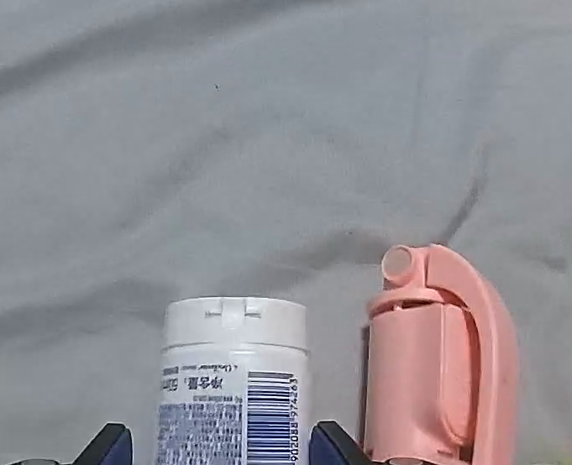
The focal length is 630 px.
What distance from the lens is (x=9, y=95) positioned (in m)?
0.24

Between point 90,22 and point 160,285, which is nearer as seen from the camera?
point 160,285

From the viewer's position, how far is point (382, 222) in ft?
0.74

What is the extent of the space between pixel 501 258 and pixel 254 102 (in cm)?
11.3

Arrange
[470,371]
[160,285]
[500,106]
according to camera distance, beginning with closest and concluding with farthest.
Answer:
[470,371] < [160,285] < [500,106]

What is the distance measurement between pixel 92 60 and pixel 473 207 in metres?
0.17

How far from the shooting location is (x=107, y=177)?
8.99 inches

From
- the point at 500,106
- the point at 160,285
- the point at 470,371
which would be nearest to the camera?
the point at 470,371

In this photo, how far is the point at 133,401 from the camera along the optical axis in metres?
0.18

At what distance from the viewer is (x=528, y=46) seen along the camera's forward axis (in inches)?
11.13

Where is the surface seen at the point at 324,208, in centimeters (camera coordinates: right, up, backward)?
(1.4, 0.9, -22.6)

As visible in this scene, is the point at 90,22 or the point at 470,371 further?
the point at 90,22

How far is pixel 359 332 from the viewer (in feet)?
0.64

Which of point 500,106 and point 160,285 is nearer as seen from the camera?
point 160,285

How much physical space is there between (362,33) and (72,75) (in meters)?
0.13

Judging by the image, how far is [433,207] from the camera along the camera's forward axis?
0.23 metres

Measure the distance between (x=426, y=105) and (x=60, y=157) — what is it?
150 mm

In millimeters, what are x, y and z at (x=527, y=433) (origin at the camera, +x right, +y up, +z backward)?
(81, -64, -189)

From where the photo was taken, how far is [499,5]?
0.972 ft

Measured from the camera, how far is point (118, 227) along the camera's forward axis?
0.714ft

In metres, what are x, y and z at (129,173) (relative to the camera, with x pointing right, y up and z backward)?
(-0.058, 0.023, -0.230)

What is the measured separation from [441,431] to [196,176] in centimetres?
12.9

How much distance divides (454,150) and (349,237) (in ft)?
0.21
